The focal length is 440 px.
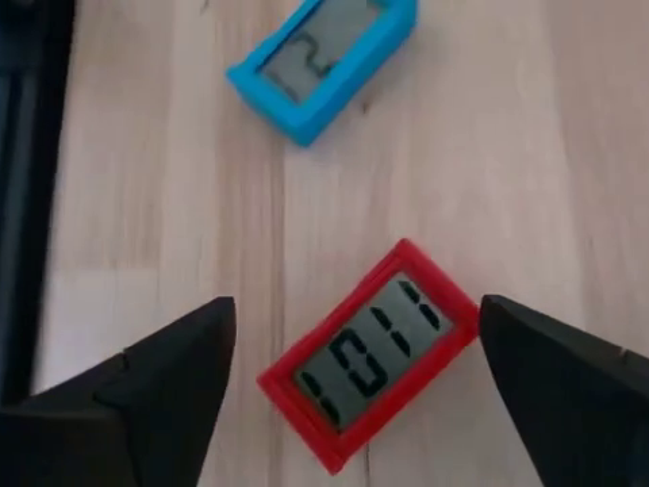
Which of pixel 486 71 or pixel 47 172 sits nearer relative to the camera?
pixel 486 71

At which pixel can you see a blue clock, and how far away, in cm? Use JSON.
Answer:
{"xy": [322, 61], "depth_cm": 15.0}

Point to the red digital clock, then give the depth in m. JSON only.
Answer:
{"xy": [372, 348], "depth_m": 0.129}

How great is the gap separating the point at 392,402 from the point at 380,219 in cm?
5.8

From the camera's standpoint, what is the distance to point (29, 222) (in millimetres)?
170

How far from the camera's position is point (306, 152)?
15.8 centimetres

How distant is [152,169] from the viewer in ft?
0.55

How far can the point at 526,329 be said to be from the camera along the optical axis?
3.38 inches

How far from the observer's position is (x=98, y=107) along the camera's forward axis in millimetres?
178

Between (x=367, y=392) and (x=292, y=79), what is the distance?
105 millimetres

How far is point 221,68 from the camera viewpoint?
17.1 centimetres

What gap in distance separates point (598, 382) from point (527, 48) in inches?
4.92

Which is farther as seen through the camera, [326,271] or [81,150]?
[81,150]

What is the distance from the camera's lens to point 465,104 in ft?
0.49

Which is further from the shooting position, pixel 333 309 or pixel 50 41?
pixel 50 41

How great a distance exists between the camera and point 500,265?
13.9cm

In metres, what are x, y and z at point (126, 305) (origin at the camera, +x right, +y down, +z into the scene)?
(-0.072, 0.022, 0.159)

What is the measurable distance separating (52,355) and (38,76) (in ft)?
0.38

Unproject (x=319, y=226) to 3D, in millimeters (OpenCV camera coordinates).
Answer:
(-2, -6, 152)
